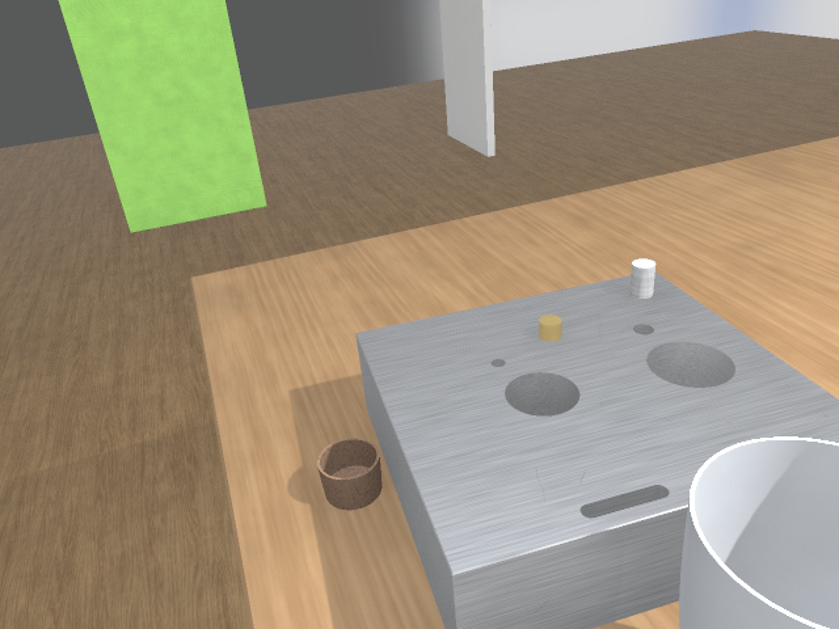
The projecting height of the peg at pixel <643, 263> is 0.8 inches.
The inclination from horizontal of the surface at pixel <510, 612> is 90°.
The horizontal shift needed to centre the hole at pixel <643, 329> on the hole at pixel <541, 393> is 3.2 inches.
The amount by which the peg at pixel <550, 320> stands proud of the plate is 0.4 inches.
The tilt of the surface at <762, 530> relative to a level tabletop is 87°.
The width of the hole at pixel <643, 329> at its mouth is 0.4 inches.
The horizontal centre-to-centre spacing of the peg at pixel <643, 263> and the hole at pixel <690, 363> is 2.9 inches.
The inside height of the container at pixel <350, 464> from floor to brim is 0.7 inches.
